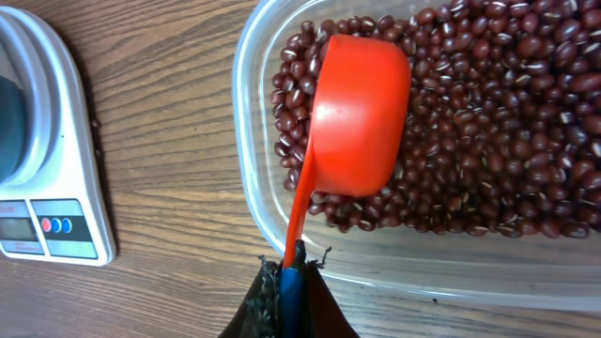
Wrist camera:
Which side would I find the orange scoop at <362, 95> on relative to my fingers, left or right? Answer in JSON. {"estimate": "right"}
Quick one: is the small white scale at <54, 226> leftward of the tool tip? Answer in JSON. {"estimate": true}
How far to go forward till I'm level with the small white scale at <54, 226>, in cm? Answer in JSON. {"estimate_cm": 14.6}
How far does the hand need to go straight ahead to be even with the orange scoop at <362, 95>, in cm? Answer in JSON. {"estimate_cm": 2.3}
